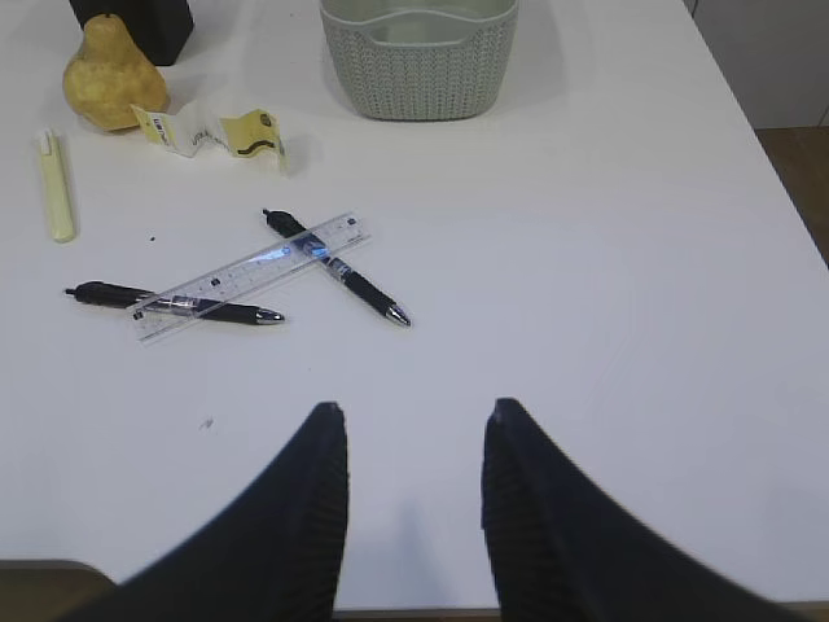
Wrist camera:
From the lens, the basket is about 0.465 m away.
The camera depth at the ruler is 0.409 m.
